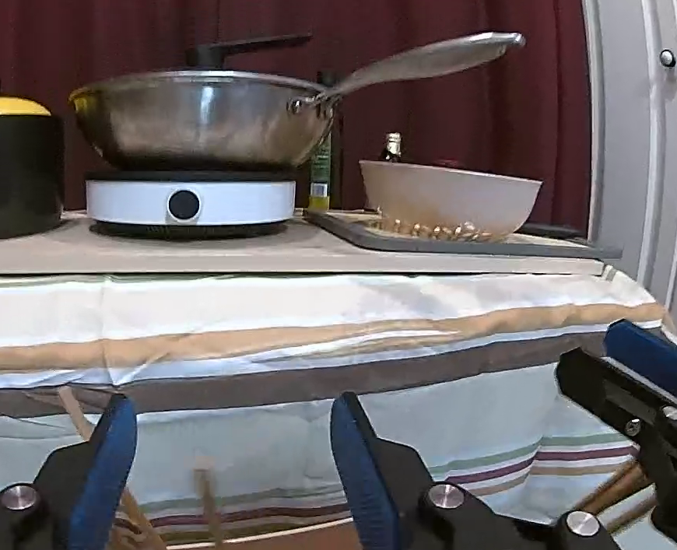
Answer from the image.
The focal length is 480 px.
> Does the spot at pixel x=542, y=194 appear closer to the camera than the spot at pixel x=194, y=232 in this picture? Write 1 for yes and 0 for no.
0
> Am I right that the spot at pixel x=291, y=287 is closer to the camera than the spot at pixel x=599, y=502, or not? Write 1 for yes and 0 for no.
0
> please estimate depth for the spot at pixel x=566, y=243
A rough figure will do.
25 inches
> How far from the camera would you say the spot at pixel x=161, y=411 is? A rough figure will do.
14 inches
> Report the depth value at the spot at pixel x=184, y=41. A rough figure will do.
31 inches
